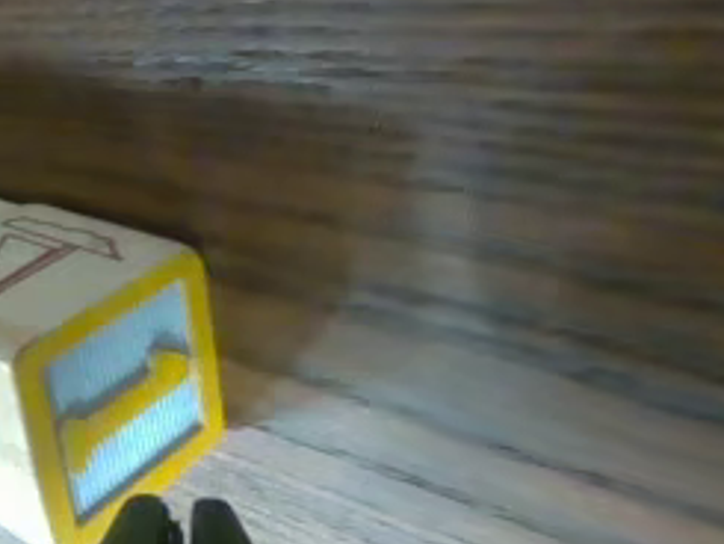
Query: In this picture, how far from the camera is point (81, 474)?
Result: 4.4 inches or so.
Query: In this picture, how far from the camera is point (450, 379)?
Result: 4.2 inches or so.
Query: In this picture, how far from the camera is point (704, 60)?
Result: 3.1 inches or so.
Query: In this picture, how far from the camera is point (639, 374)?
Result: 3.7 inches or so.
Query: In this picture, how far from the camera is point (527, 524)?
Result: 4.3 inches or so.
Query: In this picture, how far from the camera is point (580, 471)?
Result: 4.0 inches or so.
